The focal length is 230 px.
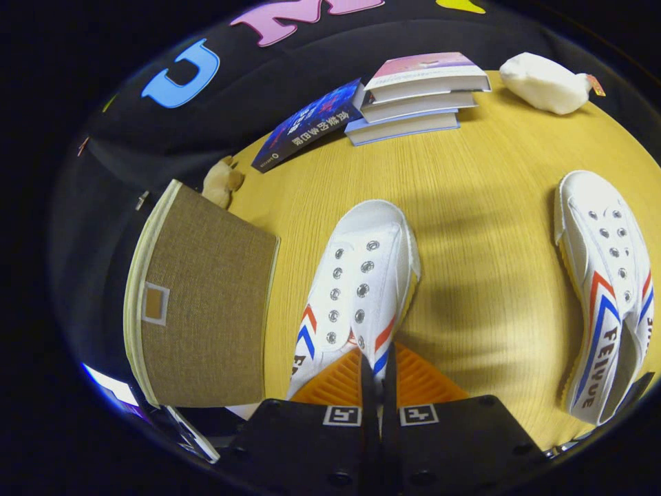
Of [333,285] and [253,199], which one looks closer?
[333,285]

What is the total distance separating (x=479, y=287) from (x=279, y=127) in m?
0.556

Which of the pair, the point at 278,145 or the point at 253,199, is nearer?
the point at 278,145

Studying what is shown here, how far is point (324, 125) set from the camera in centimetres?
32.1

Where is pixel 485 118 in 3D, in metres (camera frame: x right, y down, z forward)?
(0.201, -0.218, 0.212)

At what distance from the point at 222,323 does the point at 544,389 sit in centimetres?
31.2

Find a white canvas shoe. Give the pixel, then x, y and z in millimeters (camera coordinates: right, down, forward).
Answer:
(360, 275), at (20, 22, 152)

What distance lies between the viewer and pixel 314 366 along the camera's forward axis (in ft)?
0.441

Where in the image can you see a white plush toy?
(543, 82)

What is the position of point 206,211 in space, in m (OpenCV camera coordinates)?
(-0.144, -0.048, 0.227)

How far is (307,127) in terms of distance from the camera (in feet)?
1.081

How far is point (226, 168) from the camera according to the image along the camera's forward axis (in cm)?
53.3

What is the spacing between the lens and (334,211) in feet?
0.927

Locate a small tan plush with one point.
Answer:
(222, 180)

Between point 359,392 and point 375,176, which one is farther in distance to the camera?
point 375,176

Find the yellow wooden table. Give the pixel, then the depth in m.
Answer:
(485, 207), 0.171 m

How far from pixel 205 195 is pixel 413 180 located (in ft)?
1.620

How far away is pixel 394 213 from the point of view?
0.166m

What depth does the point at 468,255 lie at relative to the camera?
0.164 meters

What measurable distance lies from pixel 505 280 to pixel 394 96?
0.278 metres

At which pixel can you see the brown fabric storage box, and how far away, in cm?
(206, 311), 20.7 cm

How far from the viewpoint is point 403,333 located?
16.9 centimetres

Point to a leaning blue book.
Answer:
(308, 125)
